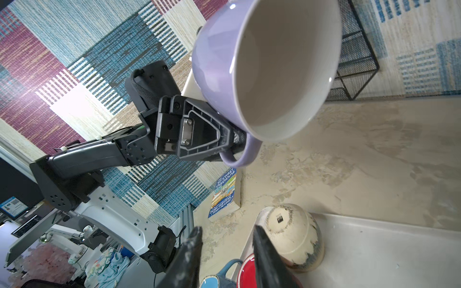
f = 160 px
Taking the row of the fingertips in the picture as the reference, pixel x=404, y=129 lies above it.
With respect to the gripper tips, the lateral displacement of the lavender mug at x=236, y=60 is 5 mm to the right.
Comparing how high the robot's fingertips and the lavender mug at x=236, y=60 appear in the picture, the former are lower.
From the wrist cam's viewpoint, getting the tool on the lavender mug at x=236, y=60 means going up.
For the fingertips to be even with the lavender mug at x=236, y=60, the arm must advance 22 mm.
